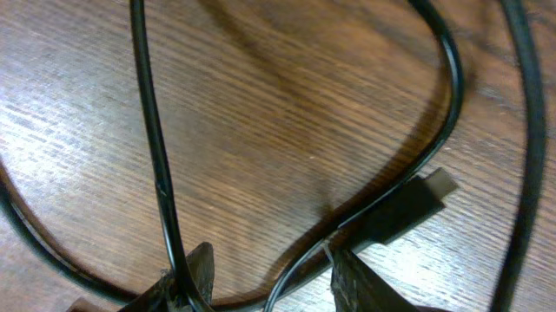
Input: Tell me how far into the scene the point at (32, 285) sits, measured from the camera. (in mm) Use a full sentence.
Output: The distance between the lens and the point at (32, 285) is 124 mm.
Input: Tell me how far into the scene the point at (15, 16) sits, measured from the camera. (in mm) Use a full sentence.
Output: The distance between the lens and the point at (15, 16) is 88 mm.
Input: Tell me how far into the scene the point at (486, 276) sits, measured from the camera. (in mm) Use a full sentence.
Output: The distance between the lens and the point at (486, 276) is 103 mm.
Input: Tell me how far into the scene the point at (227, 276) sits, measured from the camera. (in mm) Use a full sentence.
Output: The distance between the lens and the point at (227, 276) is 113 mm.
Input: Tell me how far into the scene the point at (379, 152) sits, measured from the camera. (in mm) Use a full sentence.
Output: The distance between the lens and the point at (379, 152) is 92 mm.
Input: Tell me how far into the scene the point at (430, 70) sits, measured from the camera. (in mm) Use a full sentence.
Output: The distance between the lens and the point at (430, 70) is 82 mm.
